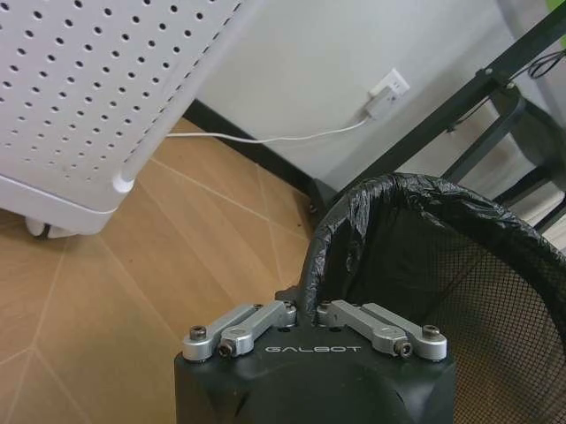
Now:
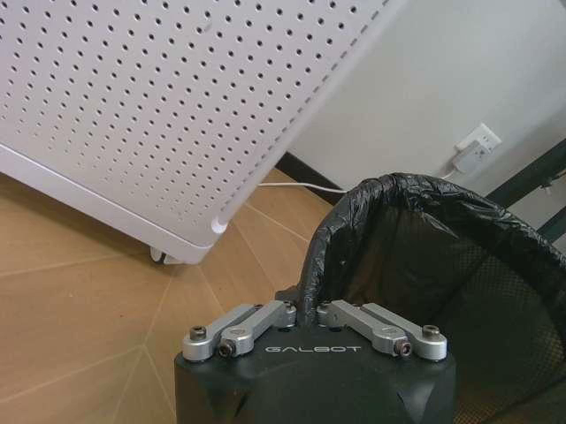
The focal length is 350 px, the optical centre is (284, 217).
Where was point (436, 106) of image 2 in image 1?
[352, 47]
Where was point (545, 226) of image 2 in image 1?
[452, 167]
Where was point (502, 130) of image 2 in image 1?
[411, 75]
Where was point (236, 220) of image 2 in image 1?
[140, 177]
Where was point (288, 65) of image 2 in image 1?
out of view
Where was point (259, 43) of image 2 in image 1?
out of view
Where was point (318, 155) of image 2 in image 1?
[229, 100]
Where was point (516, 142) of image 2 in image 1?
[423, 88]
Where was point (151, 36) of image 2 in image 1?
out of view
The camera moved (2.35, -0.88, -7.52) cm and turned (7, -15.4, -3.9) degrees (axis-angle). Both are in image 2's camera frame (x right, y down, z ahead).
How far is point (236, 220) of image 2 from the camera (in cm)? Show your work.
Same point in image 1: (140, 177)
Lens distortion: small
With the camera's turn undone = (140, 177) rotated by (-7, 15.4, 3.9) degrees = (243, 215)
Parallax in x = 243 - 236 = 7 px, too small to triangulate
Depth ≈ 74.9 cm
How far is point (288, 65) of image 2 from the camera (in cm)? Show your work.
Same point in image 1: out of view, so can't triangulate
Depth ≈ 33.9 cm
